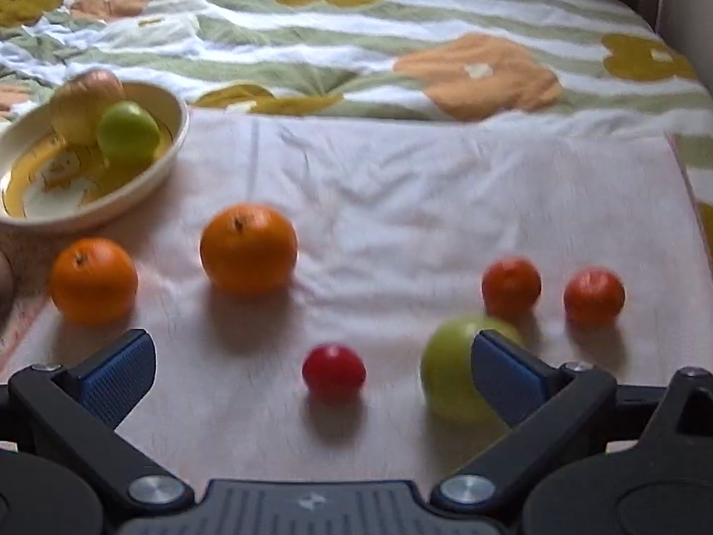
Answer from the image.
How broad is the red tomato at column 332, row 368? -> About 3.3 cm
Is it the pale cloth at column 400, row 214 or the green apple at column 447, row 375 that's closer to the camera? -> The green apple
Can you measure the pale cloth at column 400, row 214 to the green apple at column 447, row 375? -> About 15.3 cm
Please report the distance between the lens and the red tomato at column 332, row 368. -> About 26.5 cm
